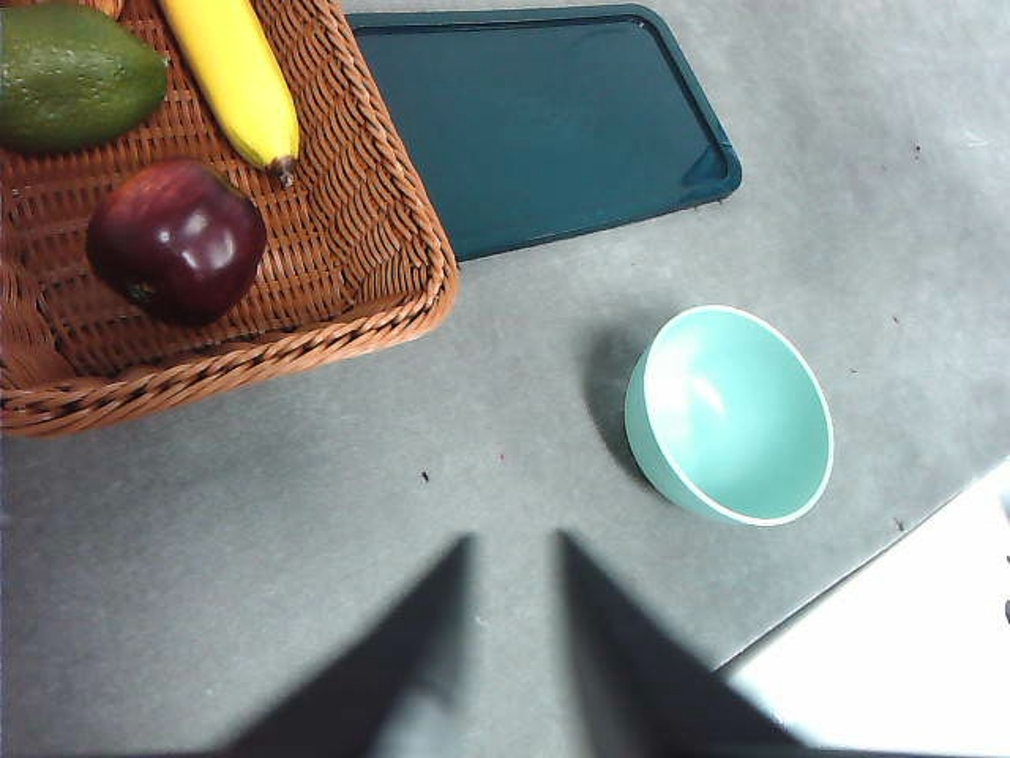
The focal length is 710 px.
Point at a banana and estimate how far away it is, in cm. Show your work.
Location: (239, 71)
Opposite edges: (206, 100), (279, 67)
Apparent span = sqrt((279 - 206)^2 + (100 - 67)^2) = 80 px
Physical span: about 3.7 cm
Distance = focal length * physical span / apparent span = 710 * 3.7 / 80 = 32.8 cm
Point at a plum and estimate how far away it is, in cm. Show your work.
Location: (179, 240)
Opposite edges: (132, 302), (224, 180)
Apparent span = sqrt((224 - 132)^2 + (302 - 180)^2) = 153 px
Physical span: about 6.1 cm
Distance = focal length * physical span / apparent span = 710 * 6.1 / 153 = 28.3 cm
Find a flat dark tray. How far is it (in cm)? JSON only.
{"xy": [537, 128], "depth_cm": 45.8}
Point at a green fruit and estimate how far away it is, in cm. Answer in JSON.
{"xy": [71, 76], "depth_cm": 29.0}
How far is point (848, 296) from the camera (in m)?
0.531
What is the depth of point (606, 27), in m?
0.520
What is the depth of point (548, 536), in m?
0.368
